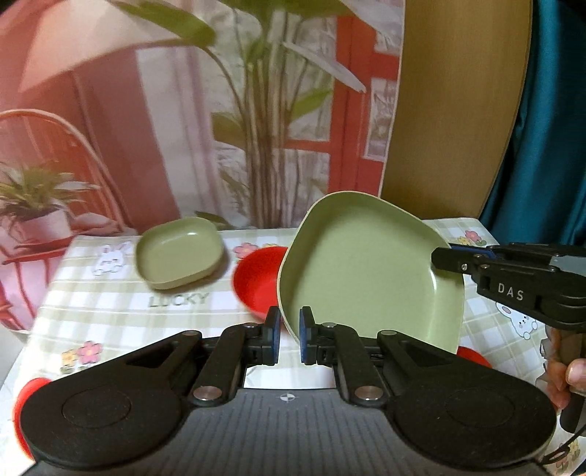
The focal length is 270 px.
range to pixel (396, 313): 176 mm.
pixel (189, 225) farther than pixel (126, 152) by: 98 mm.
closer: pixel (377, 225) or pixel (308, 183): Pixel (377, 225).
